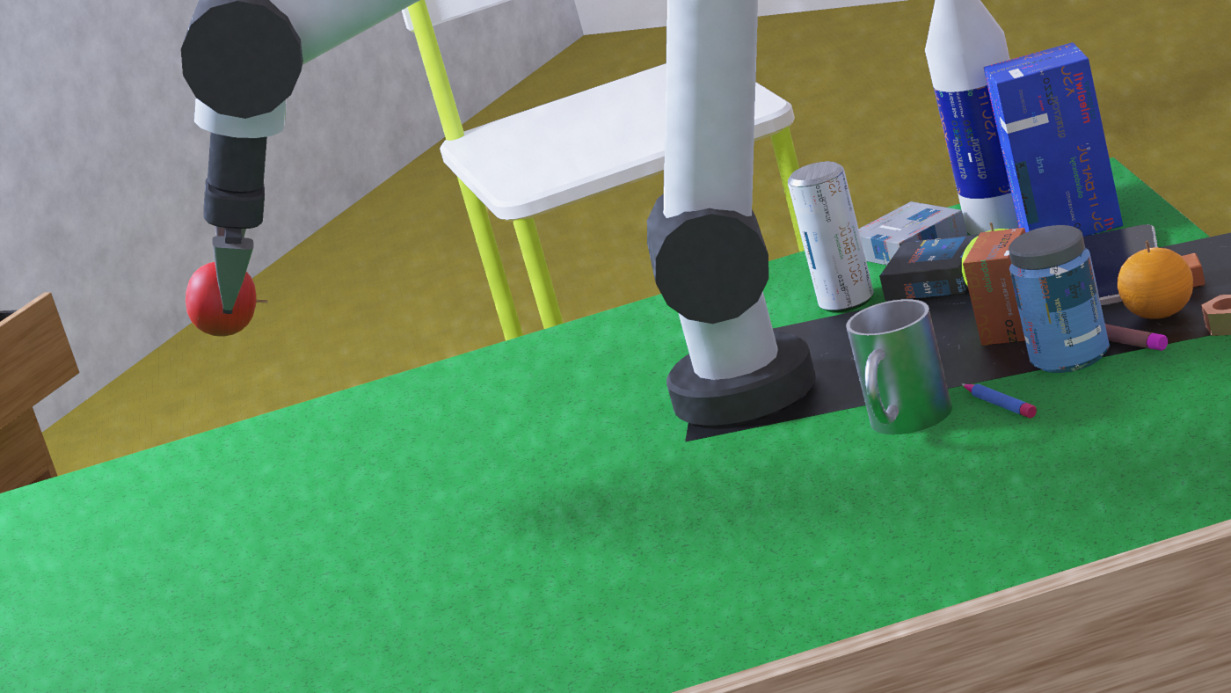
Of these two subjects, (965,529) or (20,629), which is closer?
(965,529)

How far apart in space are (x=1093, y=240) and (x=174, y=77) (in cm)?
287.9

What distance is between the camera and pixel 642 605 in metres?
2.177

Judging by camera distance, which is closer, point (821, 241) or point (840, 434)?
point (840, 434)

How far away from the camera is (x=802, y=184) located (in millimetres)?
2589

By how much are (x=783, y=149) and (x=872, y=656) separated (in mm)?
2188

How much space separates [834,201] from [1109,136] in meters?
2.339

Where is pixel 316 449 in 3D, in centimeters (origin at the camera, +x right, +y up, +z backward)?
(-28.1, -9.7, -265.8)

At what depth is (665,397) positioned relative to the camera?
2555 millimetres

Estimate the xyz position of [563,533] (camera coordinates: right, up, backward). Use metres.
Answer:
(-0.043, -0.155, -2.339)

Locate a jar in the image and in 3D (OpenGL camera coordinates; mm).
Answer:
(1058,299), at (368, 39, -2343)

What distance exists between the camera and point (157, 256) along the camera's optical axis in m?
5.120

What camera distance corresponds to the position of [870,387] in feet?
7.533

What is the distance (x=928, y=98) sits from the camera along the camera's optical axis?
5.288 meters

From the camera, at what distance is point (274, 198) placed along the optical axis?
5.411 m

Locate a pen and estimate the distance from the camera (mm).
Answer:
(1001, 400), 2334 mm

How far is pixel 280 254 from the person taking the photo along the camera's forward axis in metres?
5.422

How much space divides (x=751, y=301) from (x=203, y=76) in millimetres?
501

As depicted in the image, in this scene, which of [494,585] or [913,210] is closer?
[494,585]
